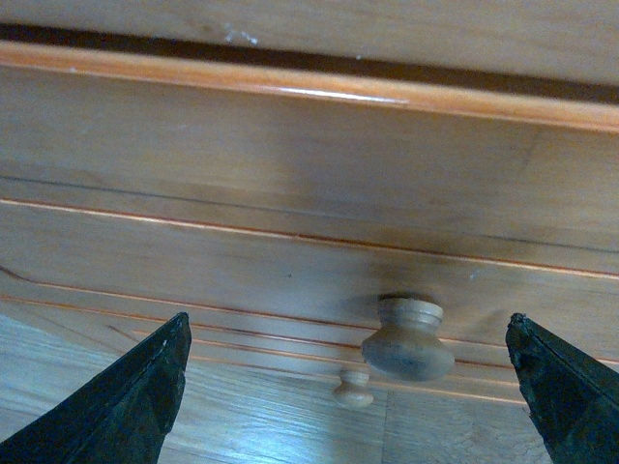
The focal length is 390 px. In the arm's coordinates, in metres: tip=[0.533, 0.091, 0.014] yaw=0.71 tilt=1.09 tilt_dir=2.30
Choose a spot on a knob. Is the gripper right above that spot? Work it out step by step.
Knob: at (408, 338)
Where the gripper would land: (323, 439)
Error right in the picture ≈ 0.018 m
Error up in the picture ≈ -0.004 m
Picture right, in the arm's axes = (cos(yaw), sin(yaw)) = (cos(0.71), sin(0.71)) = (0.758, 0.652)
Picture up, in the arm's axes = (-sin(yaw), cos(yaw)) = (-0.652, 0.758)
Move = error right × picture right + error up × picture up = 0.018 × (0.758, 0.652) + (-0.004) × (-0.652, 0.758) = (0.016, 0.009) m
Goal = tip + move = (0.533, 0.091) + (0.016, 0.009) = (0.549, 0.100) m
Length of the move = √(0.016² + 0.009²) = 0.018 m
Lined up (within 0.02 m)? 0.018 < 0.02, so yes
